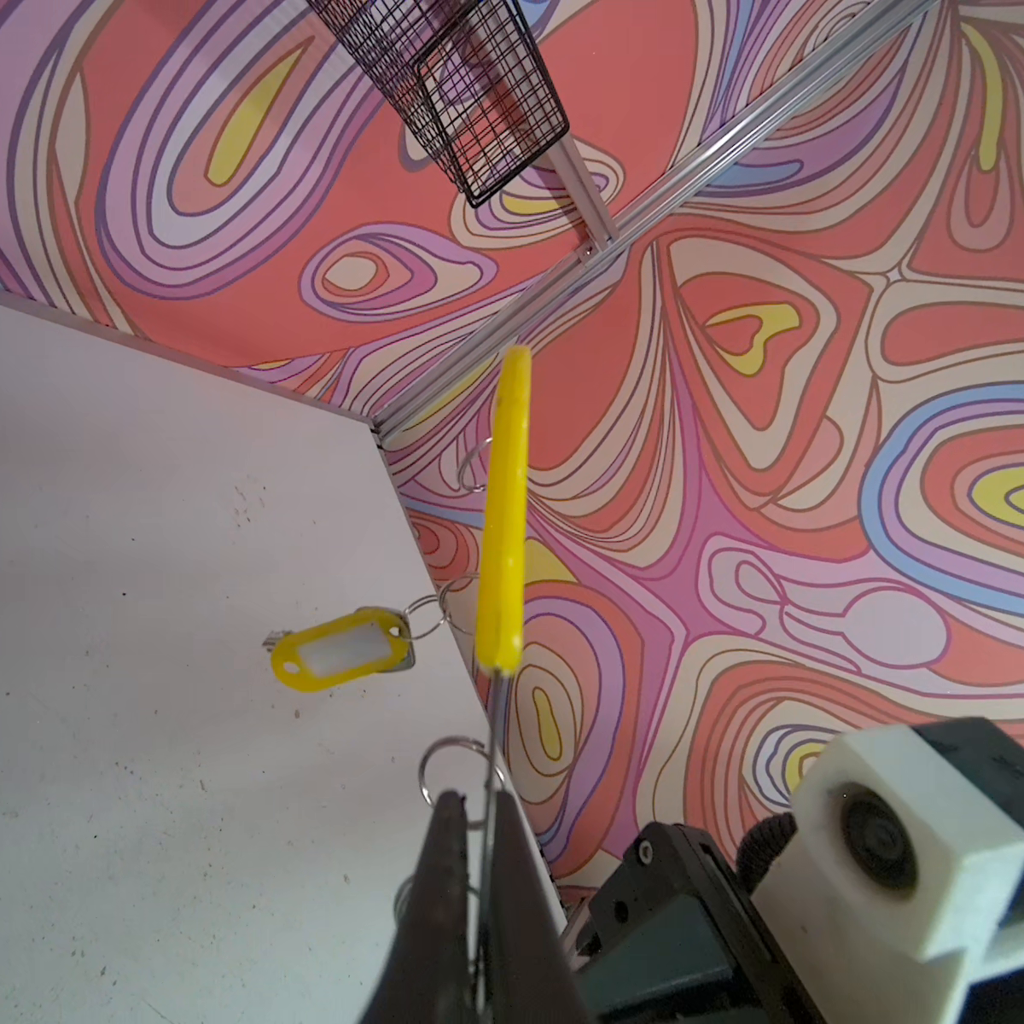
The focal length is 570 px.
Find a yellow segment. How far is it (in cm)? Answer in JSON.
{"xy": [241, 130], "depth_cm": 51.2}
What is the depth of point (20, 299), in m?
0.525
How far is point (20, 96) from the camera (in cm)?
42.1
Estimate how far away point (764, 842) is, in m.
0.180
